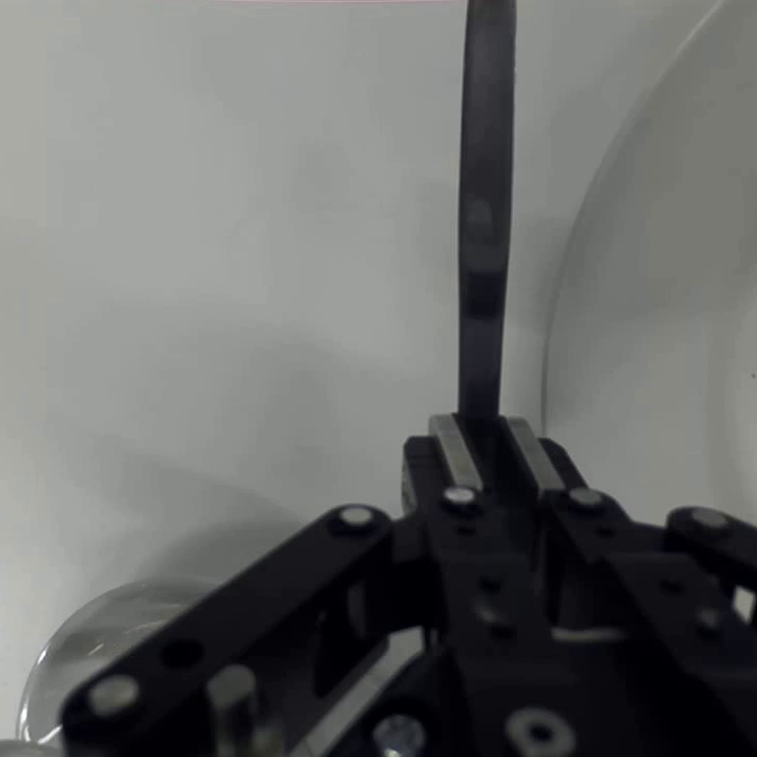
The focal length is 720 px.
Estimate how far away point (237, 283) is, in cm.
22.4
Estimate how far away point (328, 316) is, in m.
0.22
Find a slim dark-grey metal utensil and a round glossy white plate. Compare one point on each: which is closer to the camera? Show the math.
Slim dark-grey metal utensil: pixel (486, 179), depth ≈ 15.8 cm
Round glossy white plate: pixel (654, 264), depth ≈ 17.8 cm
Comparison: 15.8 < 17.8
Closer to the camera: slim dark-grey metal utensil
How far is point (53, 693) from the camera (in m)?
0.25
